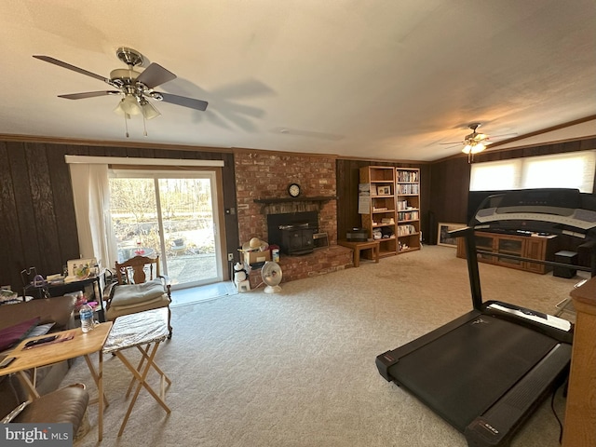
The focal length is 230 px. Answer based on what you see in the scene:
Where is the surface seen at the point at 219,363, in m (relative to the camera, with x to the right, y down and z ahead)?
(-0.72, 1.28, 2.11)

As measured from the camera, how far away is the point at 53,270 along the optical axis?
3072 millimetres

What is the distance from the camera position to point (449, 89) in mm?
2514

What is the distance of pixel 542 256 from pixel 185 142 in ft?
20.3

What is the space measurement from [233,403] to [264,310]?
54.5 inches

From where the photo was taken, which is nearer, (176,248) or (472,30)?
(472,30)

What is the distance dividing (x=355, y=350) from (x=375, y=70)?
102 inches

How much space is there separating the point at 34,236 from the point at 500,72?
5.65 m

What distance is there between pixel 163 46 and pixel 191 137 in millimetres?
1822

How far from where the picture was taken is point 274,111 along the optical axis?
2.67m

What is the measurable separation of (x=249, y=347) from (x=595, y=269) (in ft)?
9.37

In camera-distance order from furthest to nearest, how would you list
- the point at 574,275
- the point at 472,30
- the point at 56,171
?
the point at 574,275
the point at 56,171
the point at 472,30

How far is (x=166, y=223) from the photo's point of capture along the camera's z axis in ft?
12.1

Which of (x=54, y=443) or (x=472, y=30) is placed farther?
(x=472, y=30)

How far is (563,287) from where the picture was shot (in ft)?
11.2

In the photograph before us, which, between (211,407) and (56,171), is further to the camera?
(56,171)

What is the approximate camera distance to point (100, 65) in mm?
1694

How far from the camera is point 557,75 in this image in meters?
2.47

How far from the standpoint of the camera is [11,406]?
4.53 feet

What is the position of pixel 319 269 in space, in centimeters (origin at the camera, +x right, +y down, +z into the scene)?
(41, 87, 437)

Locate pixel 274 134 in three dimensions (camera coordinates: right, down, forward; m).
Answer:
(-0.35, -1.32, 3.43)

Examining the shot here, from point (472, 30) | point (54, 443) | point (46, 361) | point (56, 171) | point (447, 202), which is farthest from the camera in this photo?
point (447, 202)

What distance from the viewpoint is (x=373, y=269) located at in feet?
15.0
